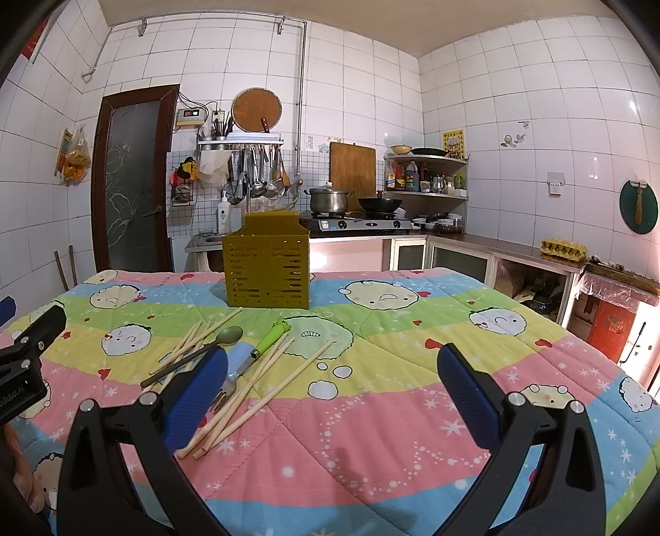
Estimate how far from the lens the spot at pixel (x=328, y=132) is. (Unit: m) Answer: 1.82 metres
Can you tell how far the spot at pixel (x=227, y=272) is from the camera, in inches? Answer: 17 inches
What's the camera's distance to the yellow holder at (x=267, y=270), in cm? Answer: 43 centimetres
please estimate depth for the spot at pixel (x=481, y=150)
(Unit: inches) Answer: 67 inches
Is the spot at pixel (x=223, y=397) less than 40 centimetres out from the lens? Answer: yep
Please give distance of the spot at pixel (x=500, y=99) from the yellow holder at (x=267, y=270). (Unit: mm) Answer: 2261 millimetres
